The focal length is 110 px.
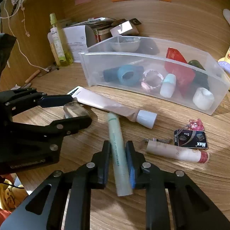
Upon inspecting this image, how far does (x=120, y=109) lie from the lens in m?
0.15

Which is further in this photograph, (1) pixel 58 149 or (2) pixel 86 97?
(2) pixel 86 97

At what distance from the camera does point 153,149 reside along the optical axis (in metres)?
0.11

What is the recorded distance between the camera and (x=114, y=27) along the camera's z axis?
26.8cm

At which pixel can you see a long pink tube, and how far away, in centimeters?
(108,104), 15.5 centimeters

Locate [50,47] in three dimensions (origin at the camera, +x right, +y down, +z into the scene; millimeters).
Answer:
(-240, -256, 300)

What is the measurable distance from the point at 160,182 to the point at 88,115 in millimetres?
125

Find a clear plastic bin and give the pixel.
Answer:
[154, 57]

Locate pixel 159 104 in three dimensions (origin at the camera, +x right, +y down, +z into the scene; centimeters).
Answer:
(7.3, -1.7, 17.0)

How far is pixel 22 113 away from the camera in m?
0.20

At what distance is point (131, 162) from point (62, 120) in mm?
82

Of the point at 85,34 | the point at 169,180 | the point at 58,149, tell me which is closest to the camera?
the point at 169,180

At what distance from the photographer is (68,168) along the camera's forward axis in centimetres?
11.8

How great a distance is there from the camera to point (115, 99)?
0.19m

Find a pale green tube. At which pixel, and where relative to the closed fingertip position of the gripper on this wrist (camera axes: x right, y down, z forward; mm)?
(116, 139), offset (-1, -12, -10)

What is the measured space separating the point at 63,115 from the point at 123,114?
0.353ft

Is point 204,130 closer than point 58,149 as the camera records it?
No

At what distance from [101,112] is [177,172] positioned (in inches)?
5.35

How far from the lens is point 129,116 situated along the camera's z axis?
0.14 meters

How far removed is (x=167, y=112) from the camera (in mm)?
157

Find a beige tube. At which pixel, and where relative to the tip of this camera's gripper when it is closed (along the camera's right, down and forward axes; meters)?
[175, 152], offset (0.063, 0.001, -0.026)

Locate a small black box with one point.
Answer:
(191, 139)
